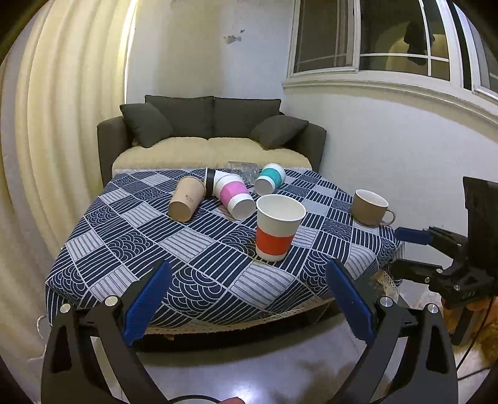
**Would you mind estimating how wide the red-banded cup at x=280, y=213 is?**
Somewhere near 6.0 cm.

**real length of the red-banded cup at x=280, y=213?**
It's about 10.6 cm long.

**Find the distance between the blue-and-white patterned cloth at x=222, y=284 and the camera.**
25.3 cm, roughly.

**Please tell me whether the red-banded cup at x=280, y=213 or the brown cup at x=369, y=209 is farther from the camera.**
Farther: the brown cup

